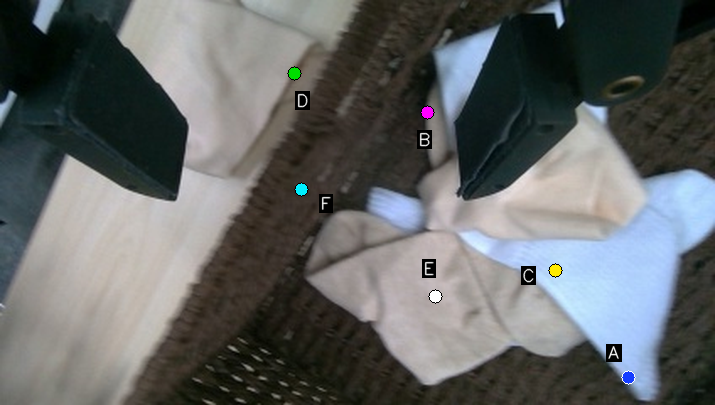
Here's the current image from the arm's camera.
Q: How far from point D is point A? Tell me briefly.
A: I'd say 24.2 cm.
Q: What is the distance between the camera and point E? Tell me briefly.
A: 20.7 cm or so.
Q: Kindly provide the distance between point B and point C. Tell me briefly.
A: About 10.7 cm, straight-line.
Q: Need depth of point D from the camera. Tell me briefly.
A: About 22.8 cm.
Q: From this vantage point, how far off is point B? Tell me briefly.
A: That's 20.8 cm.
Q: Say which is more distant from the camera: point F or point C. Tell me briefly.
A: point C
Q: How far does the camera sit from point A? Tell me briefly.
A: It's roughly 17.5 cm from the lens.
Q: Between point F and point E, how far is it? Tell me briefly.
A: Looks like 10.6 cm.
